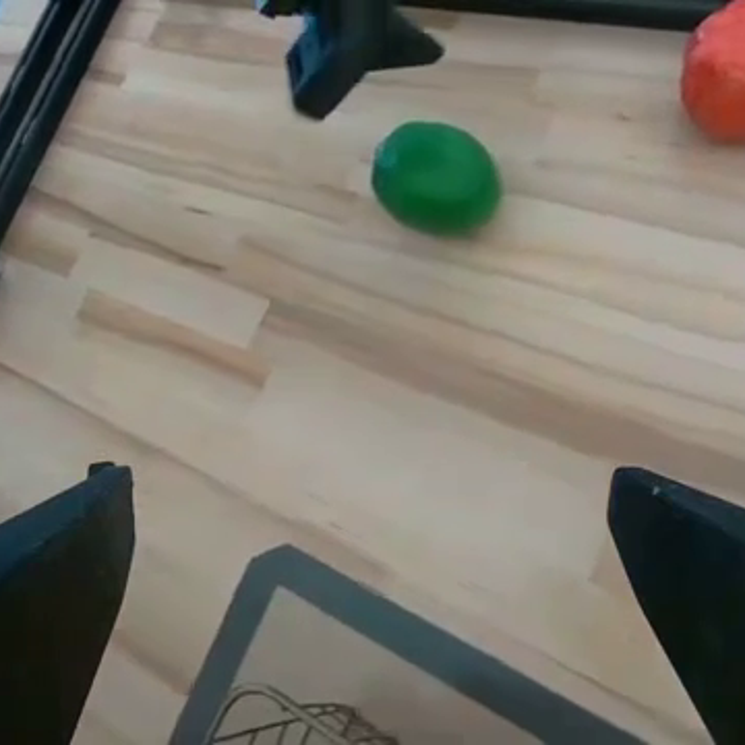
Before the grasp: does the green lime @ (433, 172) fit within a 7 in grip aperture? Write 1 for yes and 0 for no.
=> 1
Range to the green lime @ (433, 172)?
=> Roughly 0.413 m.
